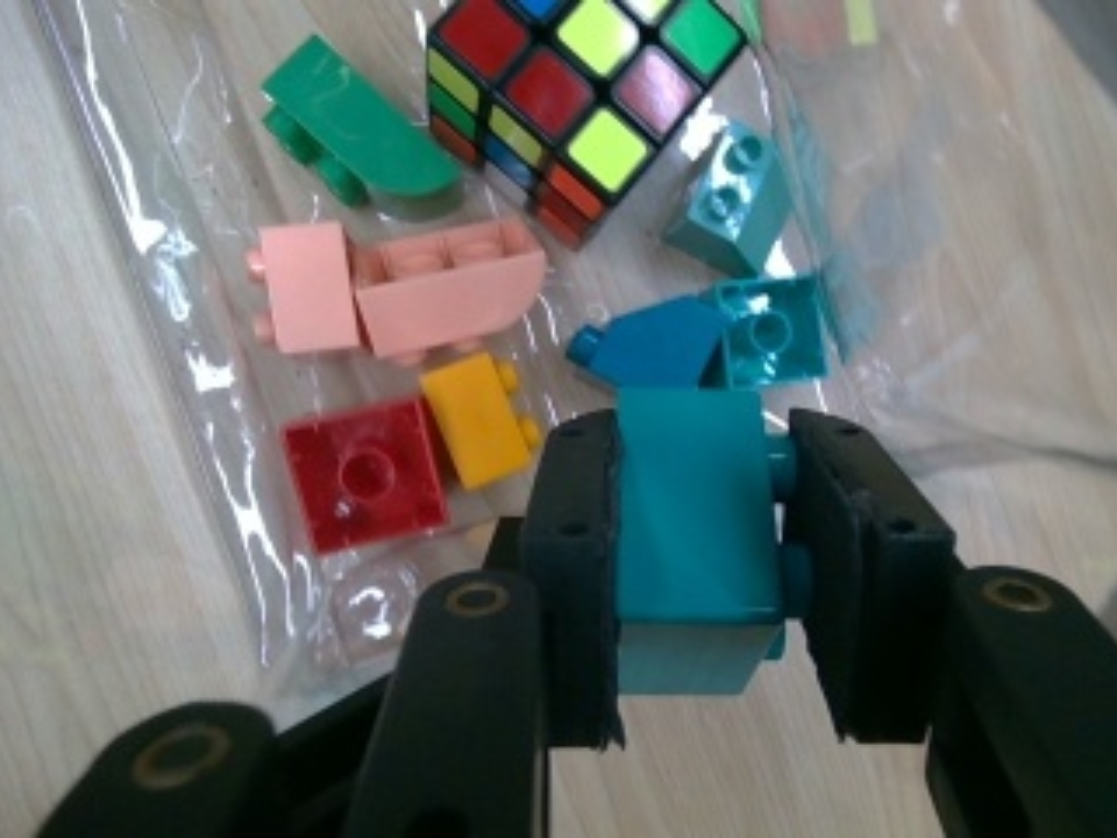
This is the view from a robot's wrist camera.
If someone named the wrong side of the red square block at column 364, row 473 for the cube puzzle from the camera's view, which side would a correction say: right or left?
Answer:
right
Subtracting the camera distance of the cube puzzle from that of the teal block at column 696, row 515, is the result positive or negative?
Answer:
negative
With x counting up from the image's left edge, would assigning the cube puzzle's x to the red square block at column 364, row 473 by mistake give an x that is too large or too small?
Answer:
too large
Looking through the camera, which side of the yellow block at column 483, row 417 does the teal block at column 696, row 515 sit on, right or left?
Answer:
right
